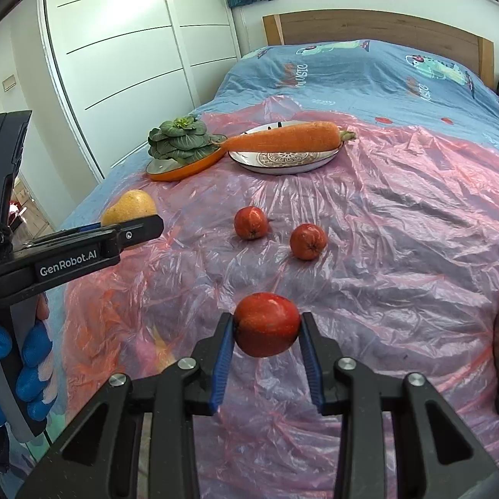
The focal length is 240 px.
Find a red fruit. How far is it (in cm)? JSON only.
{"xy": [266, 324], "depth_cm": 10.4}
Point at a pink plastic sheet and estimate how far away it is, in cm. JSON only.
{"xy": [407, 230], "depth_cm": 19.5}
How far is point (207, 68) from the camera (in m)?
1.086
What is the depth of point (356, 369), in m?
0.073
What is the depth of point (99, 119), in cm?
66.3
